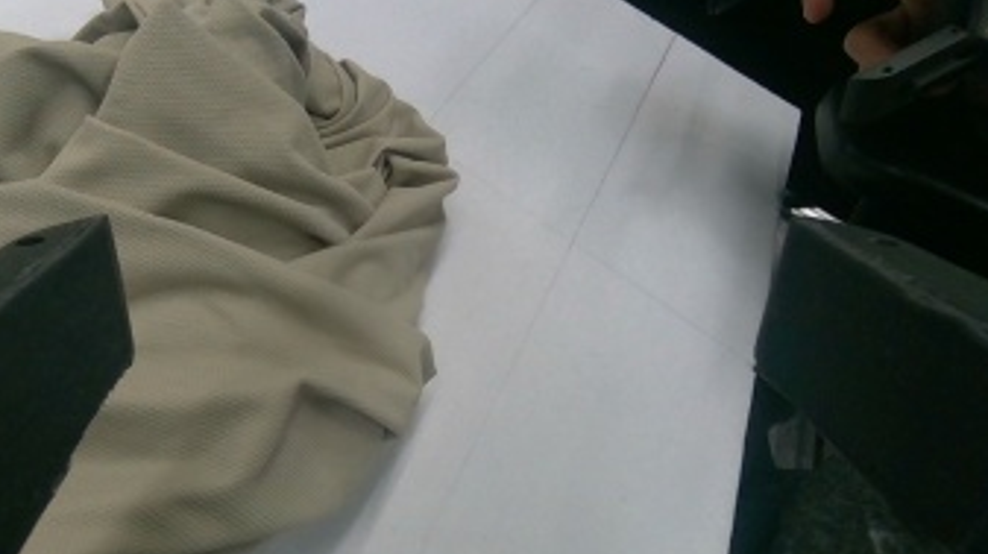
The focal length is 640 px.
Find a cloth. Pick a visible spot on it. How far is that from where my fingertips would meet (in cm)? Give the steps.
Where the fingertips would meet: at (432, 268), depth ≈ 10.8 cm
Cloth: at (183, 124), depth ≈ 16.6 cm
Forward = object depth - fingertip depth = 16.6 - 10.8 = 5.8 cm
Right of the fingertips ≈ -6.3 cm
Down from the fingertips ≈ -4.0 cm
Distance = √(forward² + right² + down²) = √(5.8² + (-6.3)² + (-4.0)²) = 9.5 cm
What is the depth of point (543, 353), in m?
0.269
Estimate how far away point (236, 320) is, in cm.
16.7
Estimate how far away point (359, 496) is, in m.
0.211
